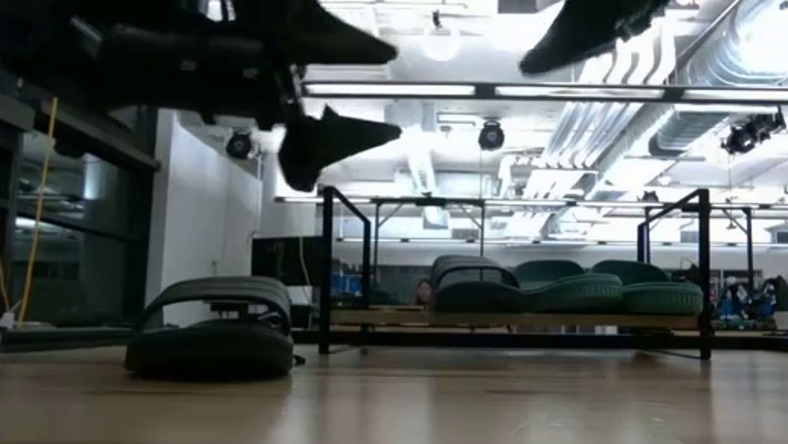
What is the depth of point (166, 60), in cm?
34.3
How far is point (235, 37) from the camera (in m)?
0.36
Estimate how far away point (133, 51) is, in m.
0.34
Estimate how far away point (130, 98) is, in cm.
35.9
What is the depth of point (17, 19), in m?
0.34
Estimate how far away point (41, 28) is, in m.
0.33
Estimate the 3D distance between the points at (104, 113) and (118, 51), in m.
0.04
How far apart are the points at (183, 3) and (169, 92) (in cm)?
7.0
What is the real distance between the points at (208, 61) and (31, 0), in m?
0.12
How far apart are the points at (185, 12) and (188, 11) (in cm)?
0.3
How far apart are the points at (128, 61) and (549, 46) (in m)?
0.30
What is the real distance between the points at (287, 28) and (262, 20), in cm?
1.4
